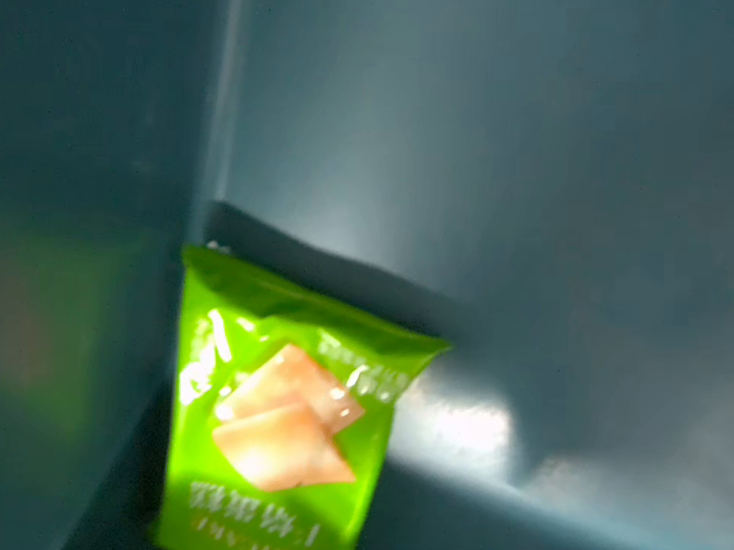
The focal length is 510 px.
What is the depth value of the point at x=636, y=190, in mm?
Approx. 98 mm.
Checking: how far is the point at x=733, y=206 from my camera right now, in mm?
Approx. 96 mm.
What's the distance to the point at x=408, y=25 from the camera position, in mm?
Approx. 95 mm.
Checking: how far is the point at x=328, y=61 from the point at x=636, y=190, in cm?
Approx. 6.4 cm.
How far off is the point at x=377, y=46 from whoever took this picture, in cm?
Approx. 9.7 cm.
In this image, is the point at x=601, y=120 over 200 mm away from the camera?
No.
